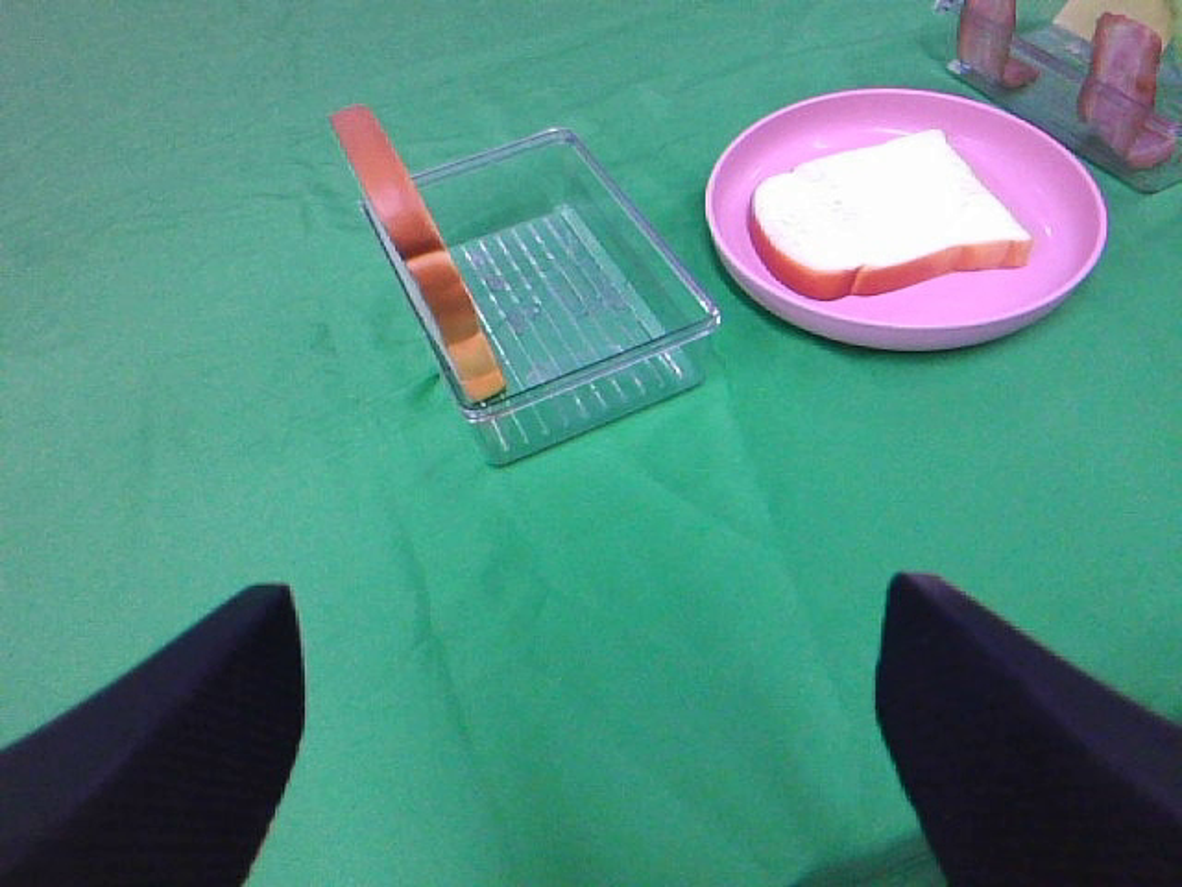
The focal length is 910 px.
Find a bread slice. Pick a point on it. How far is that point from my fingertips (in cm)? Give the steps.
Where the fingertips would meet: pixel (586, 642), depth ~ 12.1 cm
Bread slice: pixel (883, 217), depth ~ 50.7 cm
Forward = object depth - fingertip depth = 50.7 - 12.1 = 38.6 cm
Right of the fingertips ~ 16.4 cm
Down from the fingertips ~ -13.5 cm
Total distance = sqrt(forward**2 + right**2 + down**2) = sqrt(38.6**2 + 16.4**2 + (-13.5)**2) = 44.1 cm
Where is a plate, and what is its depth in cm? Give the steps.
Position in the image: (957, 309)
Edge pixels: (708, 219), (1105, 219)
Span in the image = 1105 - 708 = 397 px
True span ~ 20.6 cm
Distance = focal length * true span / span in the image = 910 * 20.6 / 397 = 47.2 cm
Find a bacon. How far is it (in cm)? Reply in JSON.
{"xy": [1118, 91], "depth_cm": 52.2}
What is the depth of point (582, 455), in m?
0.446
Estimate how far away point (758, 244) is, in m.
0.516
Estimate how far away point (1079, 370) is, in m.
0.457
